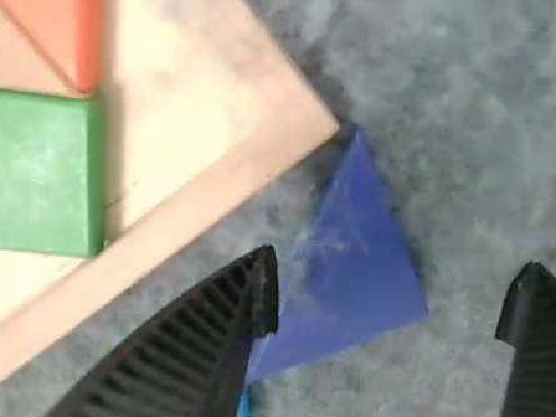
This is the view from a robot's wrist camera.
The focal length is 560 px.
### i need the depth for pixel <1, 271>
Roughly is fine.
15 centimetres

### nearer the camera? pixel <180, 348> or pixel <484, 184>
Pixel <180, 348>

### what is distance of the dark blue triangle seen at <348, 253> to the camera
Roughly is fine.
14 centimetres

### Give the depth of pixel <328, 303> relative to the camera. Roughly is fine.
14 centimetres

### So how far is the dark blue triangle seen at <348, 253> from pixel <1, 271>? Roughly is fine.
9 centimetres

